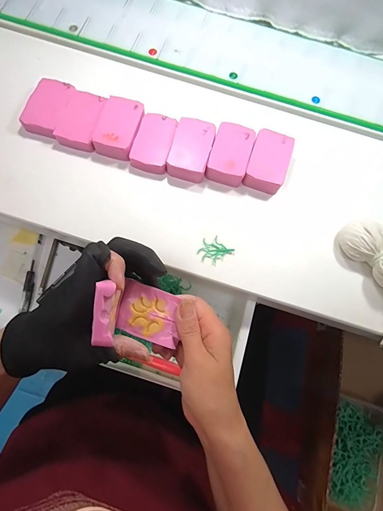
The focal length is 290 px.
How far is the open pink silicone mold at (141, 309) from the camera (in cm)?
23.4
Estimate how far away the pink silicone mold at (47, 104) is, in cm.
35.3
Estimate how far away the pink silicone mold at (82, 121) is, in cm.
35.0
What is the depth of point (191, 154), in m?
0.334
